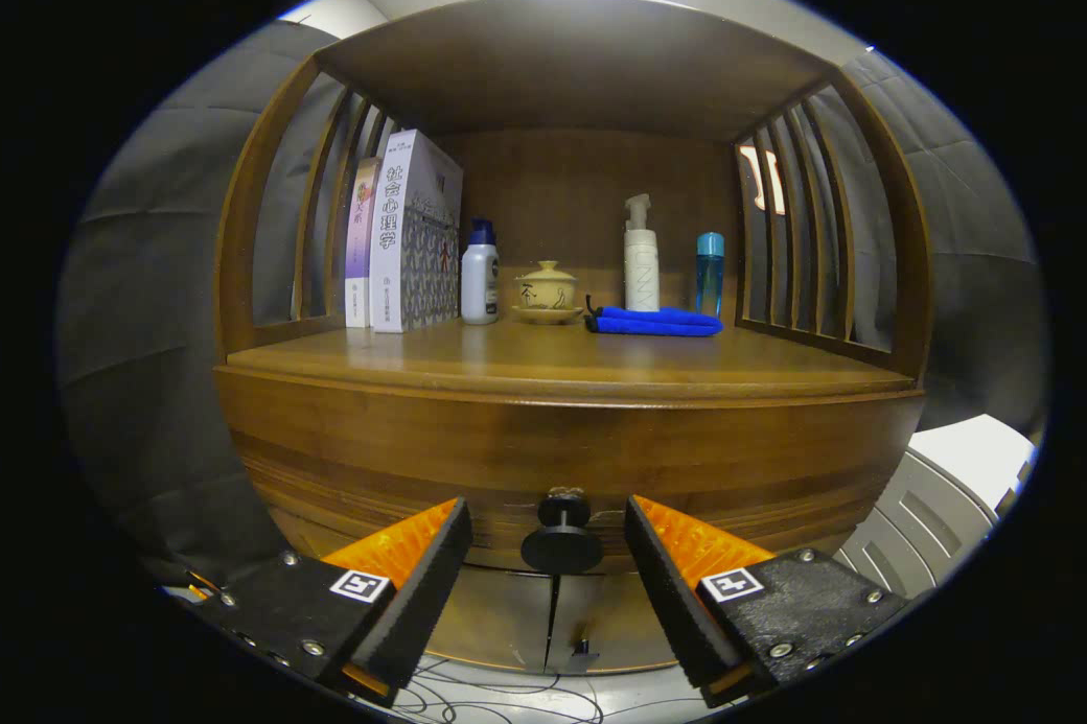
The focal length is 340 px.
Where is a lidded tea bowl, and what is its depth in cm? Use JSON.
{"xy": [547, 289], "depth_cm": 37.0}
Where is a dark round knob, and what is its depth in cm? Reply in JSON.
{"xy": [561, 537], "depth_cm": 13.2}
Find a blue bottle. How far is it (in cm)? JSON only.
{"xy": [710, 273], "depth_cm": 38.0}
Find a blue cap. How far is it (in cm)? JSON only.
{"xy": [482, 233], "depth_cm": 35.5}
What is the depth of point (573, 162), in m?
0.442
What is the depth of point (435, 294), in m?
0.376
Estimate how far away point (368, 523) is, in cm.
18.7
